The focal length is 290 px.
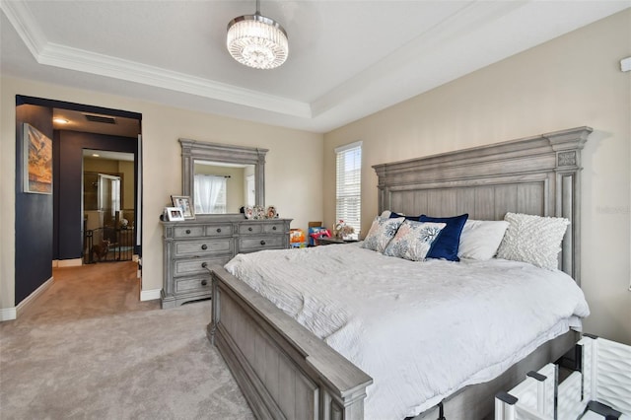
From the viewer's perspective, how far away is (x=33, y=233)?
3771 millimetres

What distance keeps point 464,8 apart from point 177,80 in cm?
298

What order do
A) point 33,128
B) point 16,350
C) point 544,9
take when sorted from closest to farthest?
1. point 544,9
2. point 16,350
3. point 33,128

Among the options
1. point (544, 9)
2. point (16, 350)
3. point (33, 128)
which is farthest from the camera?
point (33, 128)

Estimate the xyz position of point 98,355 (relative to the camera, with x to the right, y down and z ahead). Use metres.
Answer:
(-1.79, 1.20, 2.35)

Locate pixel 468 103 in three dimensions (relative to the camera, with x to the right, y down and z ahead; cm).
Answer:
(158, -110, 294)

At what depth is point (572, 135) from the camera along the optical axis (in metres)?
2.10

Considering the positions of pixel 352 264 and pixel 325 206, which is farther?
pixel 325 206

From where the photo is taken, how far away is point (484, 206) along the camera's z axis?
8.89ft

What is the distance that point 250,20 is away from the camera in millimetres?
2004

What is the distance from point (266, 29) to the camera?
6.64 ft

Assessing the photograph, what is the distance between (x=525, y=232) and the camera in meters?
2.21

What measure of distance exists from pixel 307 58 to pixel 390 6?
1002mm

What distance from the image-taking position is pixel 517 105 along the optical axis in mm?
2568

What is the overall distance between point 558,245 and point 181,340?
3183 mm

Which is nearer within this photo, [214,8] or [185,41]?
[214,8]

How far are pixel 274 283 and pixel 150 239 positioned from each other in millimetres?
2816

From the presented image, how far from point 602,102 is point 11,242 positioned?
5662 millimetres

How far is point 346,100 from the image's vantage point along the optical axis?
3605 millimetres

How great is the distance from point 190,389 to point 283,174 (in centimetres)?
345

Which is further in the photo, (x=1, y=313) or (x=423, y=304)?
(x=1, y=313)

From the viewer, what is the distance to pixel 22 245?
11.2 feet

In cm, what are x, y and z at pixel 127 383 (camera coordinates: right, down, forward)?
(-131, 120, 199)
